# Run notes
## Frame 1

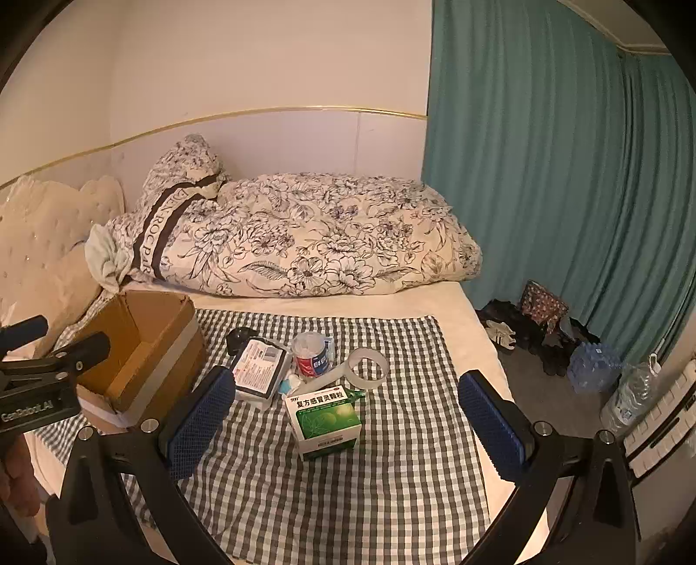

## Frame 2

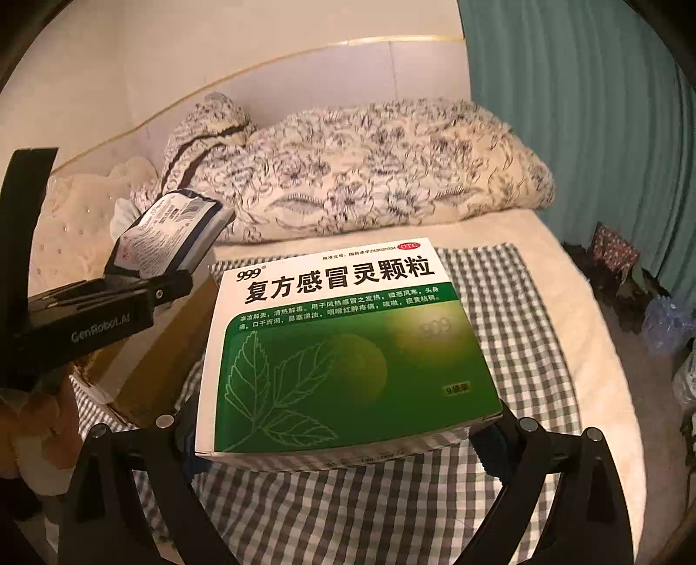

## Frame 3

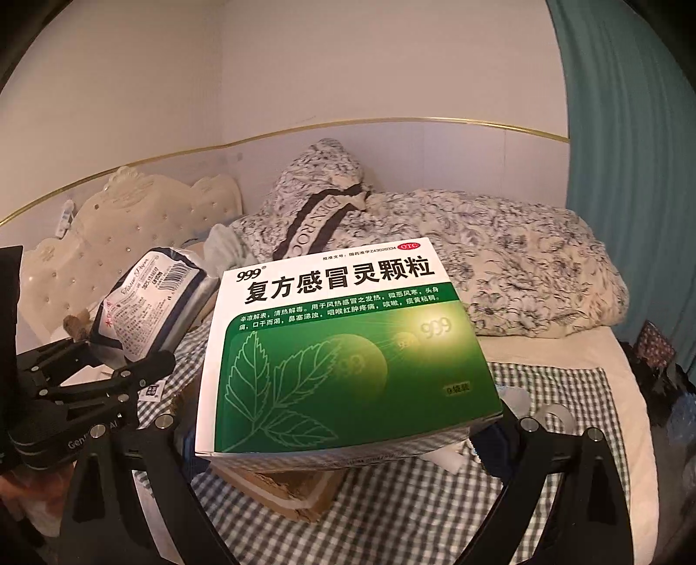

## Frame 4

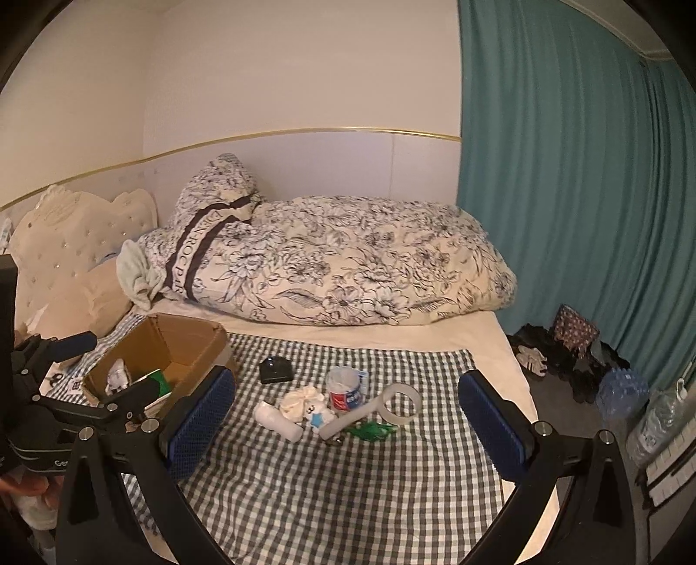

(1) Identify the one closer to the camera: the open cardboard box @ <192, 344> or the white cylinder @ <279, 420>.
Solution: the white cylinder
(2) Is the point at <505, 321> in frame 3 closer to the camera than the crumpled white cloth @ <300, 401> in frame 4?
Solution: no
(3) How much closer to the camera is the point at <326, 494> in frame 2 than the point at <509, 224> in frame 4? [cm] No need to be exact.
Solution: 103 cm
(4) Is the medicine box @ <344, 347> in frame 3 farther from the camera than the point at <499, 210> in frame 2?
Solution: no
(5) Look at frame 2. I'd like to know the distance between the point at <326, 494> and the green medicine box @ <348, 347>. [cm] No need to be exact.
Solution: approximately 22 cm
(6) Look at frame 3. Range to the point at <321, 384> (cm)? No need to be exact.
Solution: approximately 8 cm
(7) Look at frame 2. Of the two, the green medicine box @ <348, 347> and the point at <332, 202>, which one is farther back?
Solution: the point at <332, 202>
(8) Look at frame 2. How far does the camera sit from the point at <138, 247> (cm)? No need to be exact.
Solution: approximately 16 cm
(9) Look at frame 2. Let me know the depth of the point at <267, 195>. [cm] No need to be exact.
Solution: approximately 56 cm
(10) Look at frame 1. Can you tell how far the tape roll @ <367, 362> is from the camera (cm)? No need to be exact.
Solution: approximately 54 cm
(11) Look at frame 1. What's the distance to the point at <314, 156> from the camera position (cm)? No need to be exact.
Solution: approximately 122 cm
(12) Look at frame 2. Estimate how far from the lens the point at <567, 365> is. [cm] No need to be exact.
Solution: approximately 24 cm
